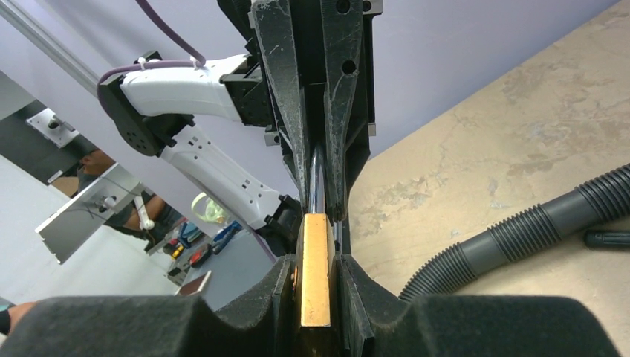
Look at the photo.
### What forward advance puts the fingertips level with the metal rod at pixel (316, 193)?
Approximately 2.2 cm.

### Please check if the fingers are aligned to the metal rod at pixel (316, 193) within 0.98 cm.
nope

